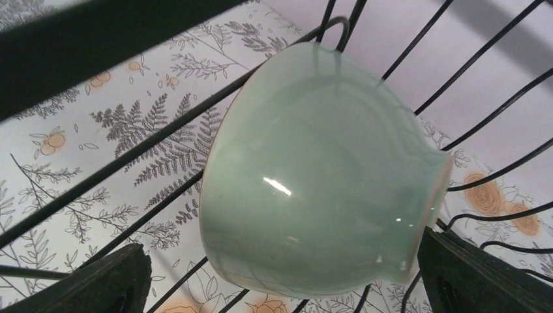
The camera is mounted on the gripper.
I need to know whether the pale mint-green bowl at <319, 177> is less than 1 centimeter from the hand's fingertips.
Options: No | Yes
No
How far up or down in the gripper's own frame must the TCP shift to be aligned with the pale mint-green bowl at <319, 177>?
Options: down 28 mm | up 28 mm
up 28 mm
